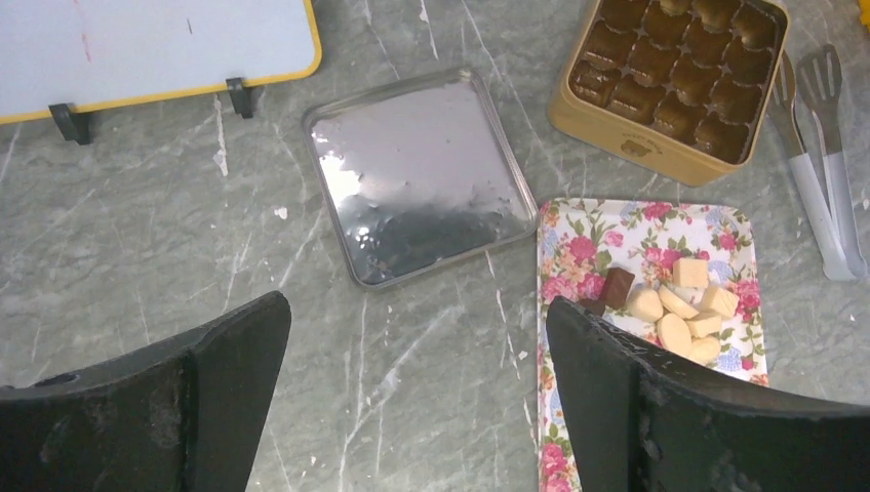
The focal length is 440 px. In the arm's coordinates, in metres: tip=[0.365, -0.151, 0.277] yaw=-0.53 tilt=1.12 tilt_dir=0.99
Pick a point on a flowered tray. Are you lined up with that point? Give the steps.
Flowered tray: at (596, 233)
Where the gripper would land if lowered vertically: (395, 332)
Offset right in the picture ≈ 0.190 m
Offset up in the picture ≈ 0.096 m
Picture right, in the arm's axes = (cos(yaw), sin(yaw)) = (cos(-0.53), sin(-0.53)) = (0.863, -0.506)
Picture up, in the arm's axes = (-sin(yaw), cos(yaw)) = (0.506, 0.863)
Move = offset right × picture right + offset up × picture up = 0.190 × (0.863, -0.506) + 0.096 × (0.506, 0.863) = (0.213, -0.013) m
Goal = tip + move = (0.365, -0.151) + (0.213, -0.013) = (0.578, -0.164) m
Length of the move = √(0.213² + (-0.013)²) = 0.213 m
Lined up (within 0.02 m)? 0.213 ≥ 0.02, so no
